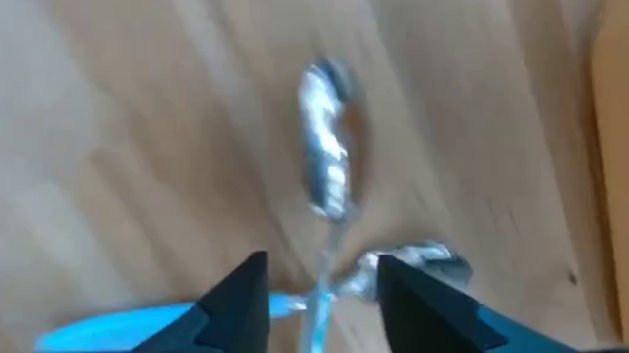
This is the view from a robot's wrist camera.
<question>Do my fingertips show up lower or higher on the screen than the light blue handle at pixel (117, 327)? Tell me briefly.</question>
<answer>The fingertips are higher in the image.</answer>
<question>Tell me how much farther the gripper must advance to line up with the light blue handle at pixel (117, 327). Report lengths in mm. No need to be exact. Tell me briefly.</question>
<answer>The light blue handle at pixel (117, 327): 23 mm.</answer>
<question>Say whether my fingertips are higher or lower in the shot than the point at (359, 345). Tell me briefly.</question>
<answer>In the shot, the fingertips appear higher than the point at (359, 345).</answer>
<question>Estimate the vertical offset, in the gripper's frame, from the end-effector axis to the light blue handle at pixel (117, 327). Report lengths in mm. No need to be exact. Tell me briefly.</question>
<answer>Should be 38 mm down.</answer>
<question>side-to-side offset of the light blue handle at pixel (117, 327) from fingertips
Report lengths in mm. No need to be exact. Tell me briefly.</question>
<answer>Looks like 76 mm to the left.</answer>
